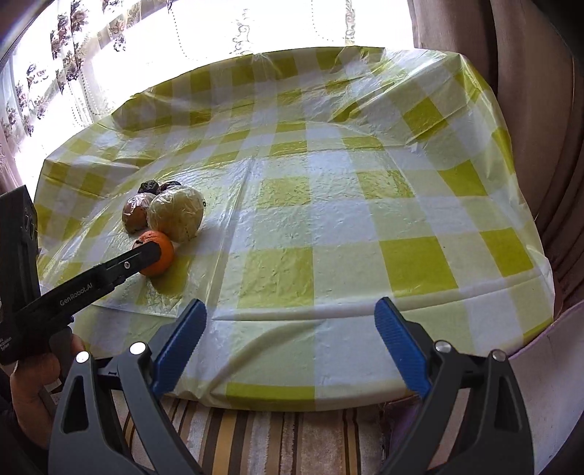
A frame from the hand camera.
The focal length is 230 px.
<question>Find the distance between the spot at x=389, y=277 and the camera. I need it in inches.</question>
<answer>6.1 inches</answer>
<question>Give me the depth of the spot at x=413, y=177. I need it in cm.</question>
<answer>23.3 centimetres</answer>
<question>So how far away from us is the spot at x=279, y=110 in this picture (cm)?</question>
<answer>42.8 centimetres</answer>
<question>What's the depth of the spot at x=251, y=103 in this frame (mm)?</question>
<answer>458 millimetres</answer>
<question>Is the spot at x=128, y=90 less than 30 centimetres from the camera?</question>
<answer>no</answer>
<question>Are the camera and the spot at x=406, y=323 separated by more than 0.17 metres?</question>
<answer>no</answer>
